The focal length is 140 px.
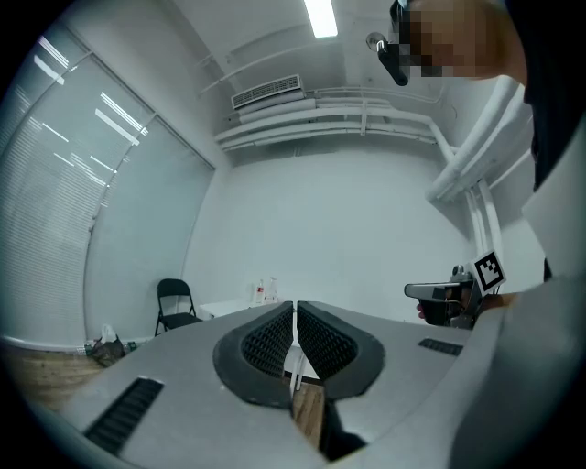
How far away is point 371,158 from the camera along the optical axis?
61.22 inches

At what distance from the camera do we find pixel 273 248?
152.1 centimetres

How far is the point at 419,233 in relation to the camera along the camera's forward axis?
114.2cm

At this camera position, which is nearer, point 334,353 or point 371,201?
point 334,353

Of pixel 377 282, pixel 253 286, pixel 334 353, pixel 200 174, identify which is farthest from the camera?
pixel 200 174

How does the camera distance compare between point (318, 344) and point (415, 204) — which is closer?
point (318, 344)

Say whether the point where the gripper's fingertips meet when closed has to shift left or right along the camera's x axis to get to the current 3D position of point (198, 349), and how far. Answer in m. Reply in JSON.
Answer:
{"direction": "left", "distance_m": 0.055}

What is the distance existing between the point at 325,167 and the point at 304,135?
0.524m

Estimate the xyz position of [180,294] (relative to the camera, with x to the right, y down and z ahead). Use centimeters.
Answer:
(-134.4, 71.8, 129.1)

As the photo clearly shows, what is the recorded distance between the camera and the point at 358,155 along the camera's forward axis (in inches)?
63.90

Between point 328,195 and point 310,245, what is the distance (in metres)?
0.629

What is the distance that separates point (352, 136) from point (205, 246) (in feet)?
9.003

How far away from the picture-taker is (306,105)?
127.6cm

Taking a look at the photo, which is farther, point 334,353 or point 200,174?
point 200,174

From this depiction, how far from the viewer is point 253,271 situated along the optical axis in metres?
1.493

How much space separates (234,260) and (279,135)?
1.794m

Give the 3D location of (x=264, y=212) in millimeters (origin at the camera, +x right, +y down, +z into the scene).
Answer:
(-380, -268, 1712)

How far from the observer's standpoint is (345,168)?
5.287 ft

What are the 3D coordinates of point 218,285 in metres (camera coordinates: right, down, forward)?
(-0.950, 0.643, 1.549)

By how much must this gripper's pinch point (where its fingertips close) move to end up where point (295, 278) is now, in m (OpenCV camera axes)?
(0.003, 0.391, 1.248)

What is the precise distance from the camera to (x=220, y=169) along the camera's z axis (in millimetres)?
1976

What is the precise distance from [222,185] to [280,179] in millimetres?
1026

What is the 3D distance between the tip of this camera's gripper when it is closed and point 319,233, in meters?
1.358

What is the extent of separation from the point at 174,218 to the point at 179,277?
0.736m

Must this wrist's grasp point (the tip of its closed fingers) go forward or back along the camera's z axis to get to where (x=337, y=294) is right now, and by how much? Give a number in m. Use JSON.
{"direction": "forward", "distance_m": 1.095}

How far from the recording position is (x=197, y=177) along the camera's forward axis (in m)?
1.612

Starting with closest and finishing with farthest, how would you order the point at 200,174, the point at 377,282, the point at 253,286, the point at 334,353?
the point at 334,353
the point at 377,282
the point at 253,286
the point at 200,174
